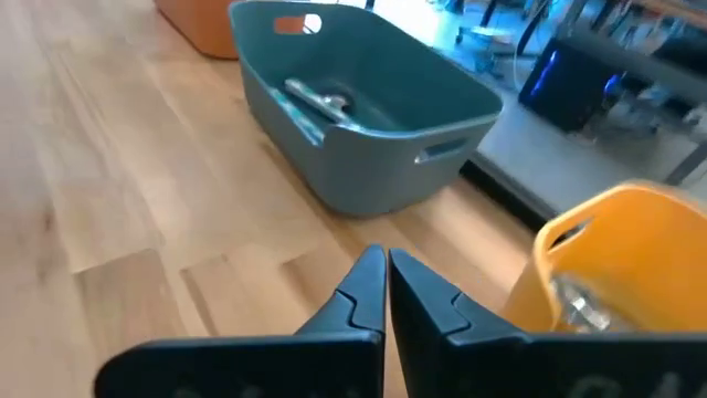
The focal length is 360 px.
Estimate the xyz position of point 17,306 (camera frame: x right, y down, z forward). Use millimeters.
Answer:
(-158, 49, 163)

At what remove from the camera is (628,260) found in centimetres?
22.8

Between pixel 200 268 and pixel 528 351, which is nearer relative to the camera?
pixel 528 351

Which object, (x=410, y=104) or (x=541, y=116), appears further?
(x=541, y=116)

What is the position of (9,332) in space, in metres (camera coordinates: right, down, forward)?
(-0.153, 0.058, 0.155)

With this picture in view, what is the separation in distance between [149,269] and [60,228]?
5.7cm

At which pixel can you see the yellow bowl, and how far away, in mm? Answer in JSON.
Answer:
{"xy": [619, 260], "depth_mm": 230}

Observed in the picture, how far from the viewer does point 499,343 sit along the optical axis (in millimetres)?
43

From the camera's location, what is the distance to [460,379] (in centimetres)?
5.3

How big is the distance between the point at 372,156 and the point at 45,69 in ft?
0.985

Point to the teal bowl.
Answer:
[365, 122]

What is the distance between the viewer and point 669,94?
7.403 ft

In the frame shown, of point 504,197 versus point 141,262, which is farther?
point 504,197

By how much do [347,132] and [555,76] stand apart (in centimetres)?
273.5

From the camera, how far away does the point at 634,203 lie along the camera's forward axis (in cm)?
20.8

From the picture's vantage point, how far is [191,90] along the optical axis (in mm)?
323

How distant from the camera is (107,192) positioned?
220 mm

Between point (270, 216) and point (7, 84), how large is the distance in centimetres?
23.7

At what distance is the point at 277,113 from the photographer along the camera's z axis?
25.3 centimetres
